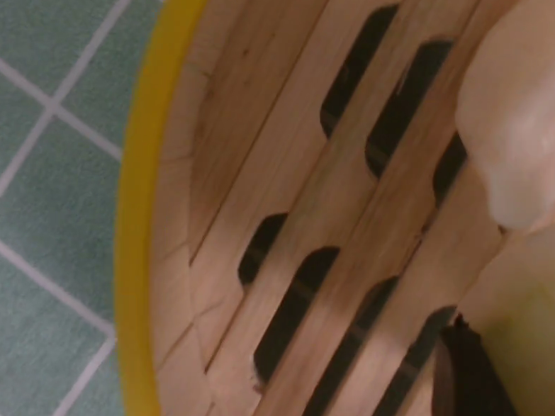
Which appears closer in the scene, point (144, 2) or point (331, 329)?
point (331, 329)

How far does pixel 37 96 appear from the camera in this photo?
0.569ft

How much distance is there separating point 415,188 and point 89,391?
10.5 centimetres

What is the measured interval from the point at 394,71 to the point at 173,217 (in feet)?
0.184

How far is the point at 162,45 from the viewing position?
0.110 meters

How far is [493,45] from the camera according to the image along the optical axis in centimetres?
12.1

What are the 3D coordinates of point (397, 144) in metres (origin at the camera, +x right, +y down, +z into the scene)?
(0.026, -0.014, 0.138)

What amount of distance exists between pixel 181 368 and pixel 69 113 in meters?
0.078

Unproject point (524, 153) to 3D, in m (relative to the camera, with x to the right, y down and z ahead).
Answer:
(0.045, -0.010, 0.116)

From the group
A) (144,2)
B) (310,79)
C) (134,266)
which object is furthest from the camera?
(144,2)

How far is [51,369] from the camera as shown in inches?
6.97

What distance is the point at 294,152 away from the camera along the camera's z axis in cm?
13.9

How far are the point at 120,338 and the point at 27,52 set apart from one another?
99 mm

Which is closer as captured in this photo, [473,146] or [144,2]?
[473,146]

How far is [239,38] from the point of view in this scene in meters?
0.138

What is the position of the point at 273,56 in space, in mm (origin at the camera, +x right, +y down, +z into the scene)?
(-1, -32, 138)

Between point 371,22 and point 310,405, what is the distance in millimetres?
86

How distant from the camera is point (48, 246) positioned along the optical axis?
175mm

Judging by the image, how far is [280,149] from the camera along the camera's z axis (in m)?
0.139

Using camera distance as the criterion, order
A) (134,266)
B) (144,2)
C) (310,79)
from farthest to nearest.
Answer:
(144,2), (310,79), (134,266)

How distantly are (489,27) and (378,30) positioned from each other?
0.075 ft

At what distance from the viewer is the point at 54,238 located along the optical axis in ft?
0.574

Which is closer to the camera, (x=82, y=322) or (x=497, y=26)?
(x=497, y=26)
